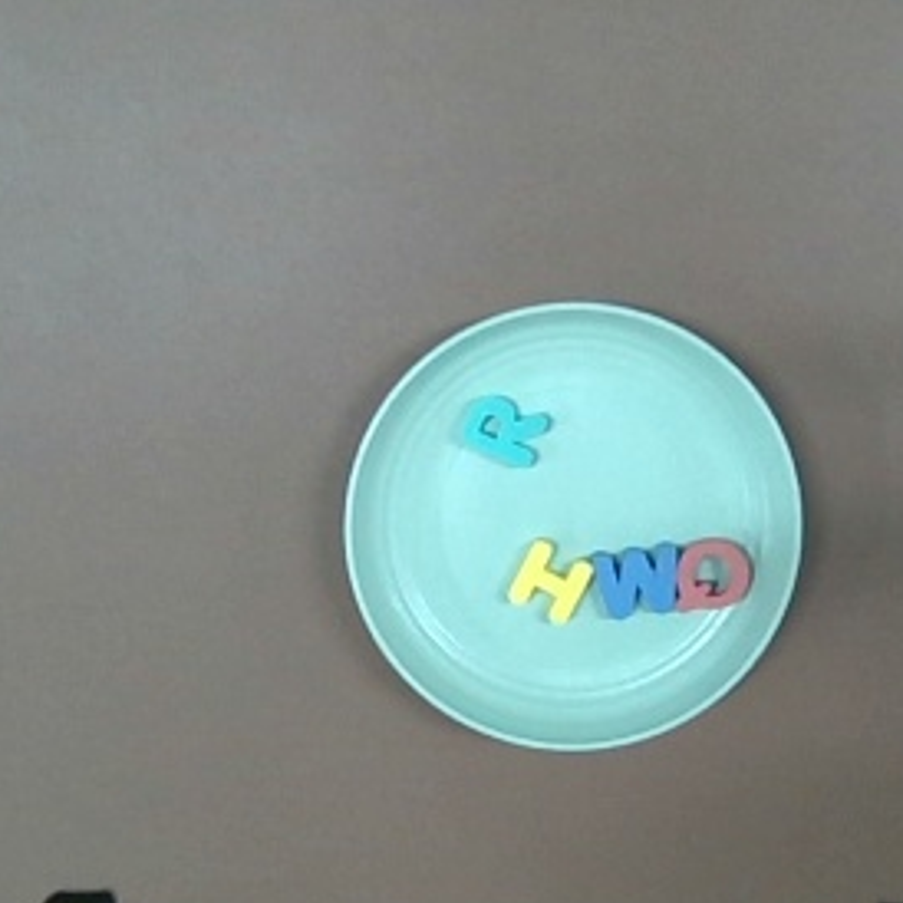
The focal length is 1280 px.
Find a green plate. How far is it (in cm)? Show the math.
Pixel: (660, 446)
Edge pixels: (347, 527), (802, 527)
Size in pixels = 802 - 347 = 455 px
Physical size: about 20.0 cm
Depth = focal length * physical size / size in pixels = 1280 * 20.0 / 455 = 56.3 cm
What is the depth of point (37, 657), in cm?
58.4
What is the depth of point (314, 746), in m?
0.597
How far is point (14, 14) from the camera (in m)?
0.538
